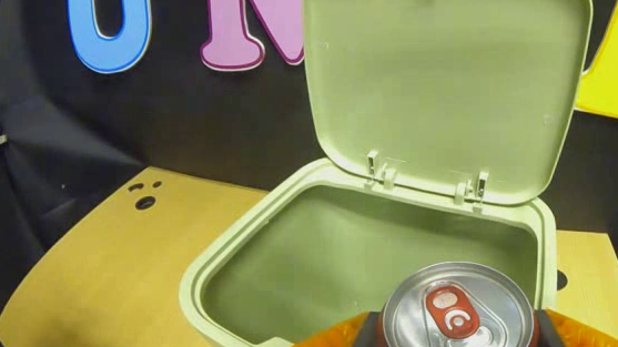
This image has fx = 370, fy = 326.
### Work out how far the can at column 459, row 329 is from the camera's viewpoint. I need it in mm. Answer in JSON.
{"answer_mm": 108}

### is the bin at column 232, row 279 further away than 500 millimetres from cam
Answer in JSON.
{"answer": false}

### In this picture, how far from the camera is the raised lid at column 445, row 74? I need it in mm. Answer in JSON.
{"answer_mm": 211}

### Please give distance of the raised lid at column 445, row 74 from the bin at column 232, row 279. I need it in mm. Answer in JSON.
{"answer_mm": 209}

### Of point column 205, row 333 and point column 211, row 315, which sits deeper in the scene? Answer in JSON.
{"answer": "point column 211, row 315"}

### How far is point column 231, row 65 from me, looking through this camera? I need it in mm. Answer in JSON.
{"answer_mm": 510}

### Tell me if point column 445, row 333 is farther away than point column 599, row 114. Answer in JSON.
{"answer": false}

